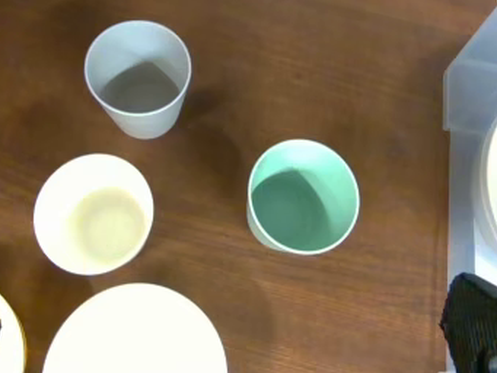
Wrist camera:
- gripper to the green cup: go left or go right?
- right
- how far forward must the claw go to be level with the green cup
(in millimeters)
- 261 mm
